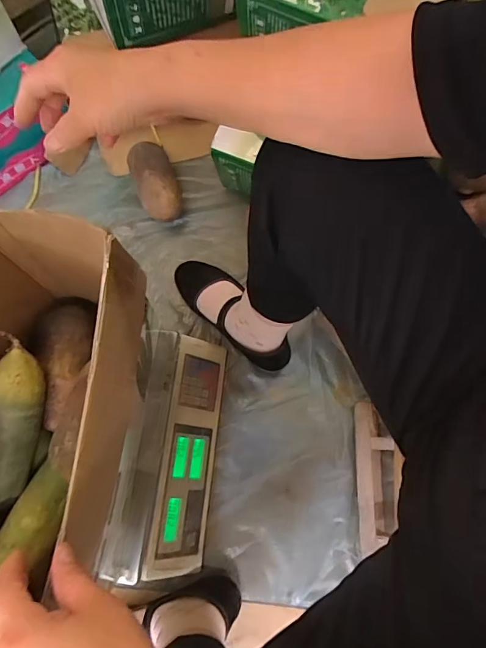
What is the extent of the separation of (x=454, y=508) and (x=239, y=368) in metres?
0.43

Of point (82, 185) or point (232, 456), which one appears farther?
point (82, 185)

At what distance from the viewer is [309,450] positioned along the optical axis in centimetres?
67.5

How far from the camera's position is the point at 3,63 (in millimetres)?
695

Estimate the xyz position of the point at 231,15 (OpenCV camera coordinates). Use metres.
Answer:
(-0.019, -0.505, 0.697)

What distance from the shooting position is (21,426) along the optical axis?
431 millimetres

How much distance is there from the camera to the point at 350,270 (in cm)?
34.7

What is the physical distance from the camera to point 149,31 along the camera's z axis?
0.68 meters

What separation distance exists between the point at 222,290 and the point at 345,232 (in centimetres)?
38.0

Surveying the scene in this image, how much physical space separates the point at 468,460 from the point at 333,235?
0.20 meters

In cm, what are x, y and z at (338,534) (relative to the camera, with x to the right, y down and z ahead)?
(14.6, 32.2, 64.9)

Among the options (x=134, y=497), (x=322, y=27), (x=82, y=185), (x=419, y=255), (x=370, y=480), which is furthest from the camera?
(x=82, y=185)

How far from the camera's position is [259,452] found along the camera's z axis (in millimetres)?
675

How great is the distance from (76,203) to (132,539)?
23.76 inches

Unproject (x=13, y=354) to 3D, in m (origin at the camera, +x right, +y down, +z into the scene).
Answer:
(-0.234, 0.031, 0.434)

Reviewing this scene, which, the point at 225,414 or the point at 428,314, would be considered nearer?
the point at 428,314

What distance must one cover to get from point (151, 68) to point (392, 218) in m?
0.20

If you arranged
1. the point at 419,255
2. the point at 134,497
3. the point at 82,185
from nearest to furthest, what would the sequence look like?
the point at 419,255 < the point at 134,497 < the point at 82,185

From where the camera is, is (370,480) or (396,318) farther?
(370,480)

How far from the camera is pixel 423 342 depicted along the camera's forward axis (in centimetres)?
35.6

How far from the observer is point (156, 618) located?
1.745 feet

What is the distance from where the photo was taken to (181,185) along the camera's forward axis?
0.80 meters

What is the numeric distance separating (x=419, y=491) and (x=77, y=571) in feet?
0.85
